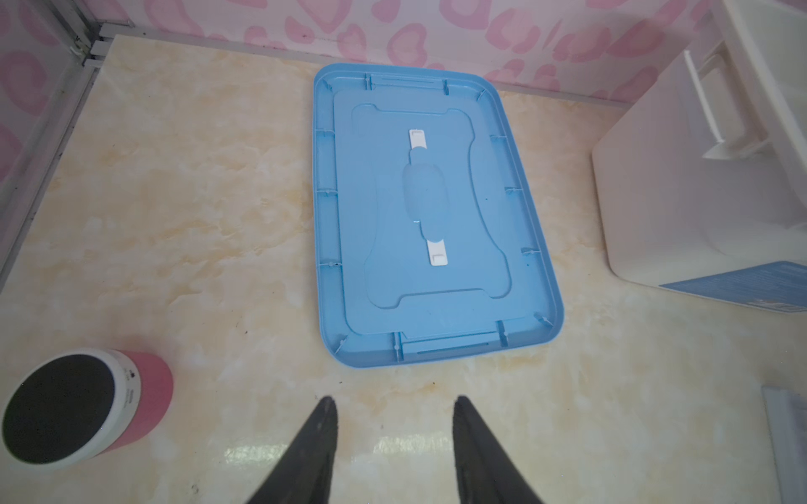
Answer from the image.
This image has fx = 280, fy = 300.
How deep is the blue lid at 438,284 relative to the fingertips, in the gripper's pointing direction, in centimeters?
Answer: 18.1 centimeters.
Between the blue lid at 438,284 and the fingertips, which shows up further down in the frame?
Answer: The fingertips.
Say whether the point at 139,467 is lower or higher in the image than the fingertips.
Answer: Lower.
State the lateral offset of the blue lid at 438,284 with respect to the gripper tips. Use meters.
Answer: Right: 0.050 meters.
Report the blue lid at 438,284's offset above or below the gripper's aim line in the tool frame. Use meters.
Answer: Down: 0.069 meters.
